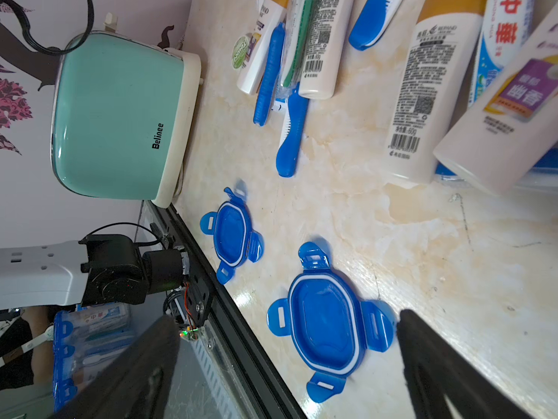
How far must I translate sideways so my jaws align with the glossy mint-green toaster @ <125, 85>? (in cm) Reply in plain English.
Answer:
Taken left-right from the claw, the glossy mint-green toaster @ <125, 85> is located 24.9 centimetres to the left.
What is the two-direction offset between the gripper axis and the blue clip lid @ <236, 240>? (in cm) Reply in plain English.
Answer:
The in-plane displacement from the gripper axis to the blue clip lid @ <236, 240> amounts to 7.2 centimetres to the left and 13.6 centimetres down.
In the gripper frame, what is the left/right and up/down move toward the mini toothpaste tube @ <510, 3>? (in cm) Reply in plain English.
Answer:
The in-plane displacement from the gripper axis to the mini toothpaste tube @ <510, 3> amounts to 12.1 centimetres to the right and 10.7 centimetres up.
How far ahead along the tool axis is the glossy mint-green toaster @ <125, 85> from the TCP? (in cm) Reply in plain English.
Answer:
The gripper's remaining advance to be level with the glossy mint-green toaster @ <125, 85> is 34.5 centimetres.
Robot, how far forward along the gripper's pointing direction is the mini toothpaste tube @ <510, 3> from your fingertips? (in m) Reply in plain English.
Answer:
The approach-axis offset between the TCP and the mini toothpaste tube @ <510, 3> is 0.104 metres.
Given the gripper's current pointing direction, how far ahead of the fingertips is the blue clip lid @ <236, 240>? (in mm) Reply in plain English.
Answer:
The forward distance from the fingertips along the gripper's axis to the blue clip lid @ <236, 240> is 219 millimetres.
